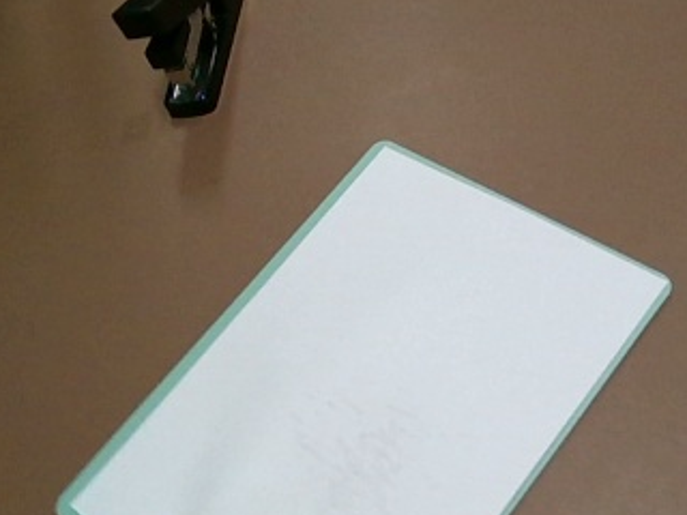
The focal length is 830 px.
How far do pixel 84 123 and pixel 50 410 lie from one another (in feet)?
0.806

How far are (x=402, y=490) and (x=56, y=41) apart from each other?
0.516 metres

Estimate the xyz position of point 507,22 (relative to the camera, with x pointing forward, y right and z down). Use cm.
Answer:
(59.4, 11.7, -16.4)

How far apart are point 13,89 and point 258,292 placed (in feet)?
1.099

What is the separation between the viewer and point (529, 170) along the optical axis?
0.516 m

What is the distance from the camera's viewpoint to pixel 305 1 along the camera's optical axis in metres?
0.674

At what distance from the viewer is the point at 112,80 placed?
2.274 feet

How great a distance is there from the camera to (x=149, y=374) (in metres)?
0.522

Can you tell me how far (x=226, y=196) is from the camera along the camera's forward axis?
0.585m

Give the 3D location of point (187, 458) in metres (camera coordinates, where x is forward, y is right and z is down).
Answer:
(0.477, -0.088, 0.115)

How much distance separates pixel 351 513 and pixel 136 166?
32.2cm

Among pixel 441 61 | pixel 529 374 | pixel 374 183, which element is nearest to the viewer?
pixel 529 374

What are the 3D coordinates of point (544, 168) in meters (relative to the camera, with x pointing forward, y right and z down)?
(0.514, 0.125, -0.055)

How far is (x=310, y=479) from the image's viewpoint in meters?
0.445

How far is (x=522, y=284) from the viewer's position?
471 millimetres

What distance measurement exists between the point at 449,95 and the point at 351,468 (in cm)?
26.8

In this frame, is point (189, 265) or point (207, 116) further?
point (207, 116)

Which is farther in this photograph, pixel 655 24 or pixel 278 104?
pixel 278 104

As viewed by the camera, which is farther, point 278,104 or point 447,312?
point 278,104

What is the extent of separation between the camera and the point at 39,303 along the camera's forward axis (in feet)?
1.914

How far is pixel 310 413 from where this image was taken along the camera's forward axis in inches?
18.42

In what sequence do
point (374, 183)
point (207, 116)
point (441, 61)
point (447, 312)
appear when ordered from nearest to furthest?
point (447, 312), point (374, 183), point (441, 61), point (207, 116)

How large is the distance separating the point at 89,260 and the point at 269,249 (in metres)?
0.134
